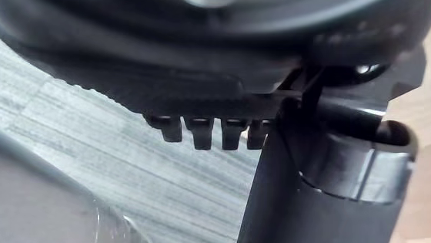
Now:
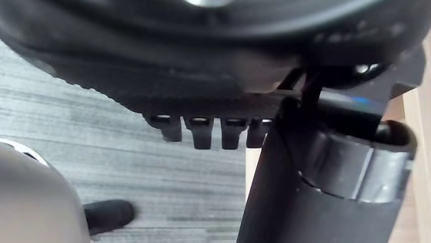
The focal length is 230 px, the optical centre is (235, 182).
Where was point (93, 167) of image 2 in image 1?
[123, 187]
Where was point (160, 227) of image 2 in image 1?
out of view
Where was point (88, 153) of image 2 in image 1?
[125, 170]
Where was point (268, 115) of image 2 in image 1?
on the gripper
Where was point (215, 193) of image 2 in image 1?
out of view
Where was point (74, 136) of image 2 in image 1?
[117, 149]
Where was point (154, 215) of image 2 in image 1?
out of view
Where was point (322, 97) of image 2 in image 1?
on the gripper
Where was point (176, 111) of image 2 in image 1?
on the gripper
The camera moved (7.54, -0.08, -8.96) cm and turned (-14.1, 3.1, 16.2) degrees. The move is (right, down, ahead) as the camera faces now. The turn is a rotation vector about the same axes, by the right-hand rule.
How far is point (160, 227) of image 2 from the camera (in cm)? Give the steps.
Match in image 1: out of view, so can't triangulate
Depth by eye ≈ 56.8 cm
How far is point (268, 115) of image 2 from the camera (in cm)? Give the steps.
Match in image 1: it moves with the camera, so can't triangulate
Depth by eye ≈ 9.2 cm
